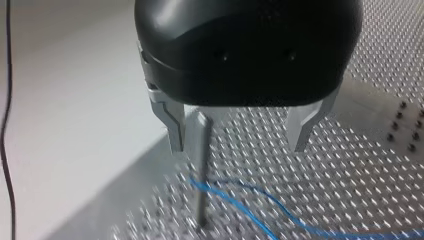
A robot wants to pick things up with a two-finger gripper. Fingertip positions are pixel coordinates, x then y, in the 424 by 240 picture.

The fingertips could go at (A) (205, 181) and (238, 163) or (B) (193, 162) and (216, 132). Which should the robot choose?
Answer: B

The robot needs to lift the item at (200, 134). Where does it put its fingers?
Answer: [[194, 159], [214, 134]]

